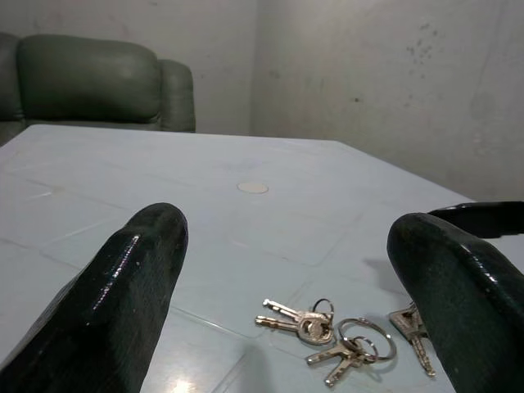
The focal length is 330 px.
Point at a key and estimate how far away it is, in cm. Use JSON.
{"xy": [406, 319], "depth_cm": 25.6}
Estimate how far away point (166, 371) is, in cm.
19.3
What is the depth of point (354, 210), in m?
0.462
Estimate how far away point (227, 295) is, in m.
0.262
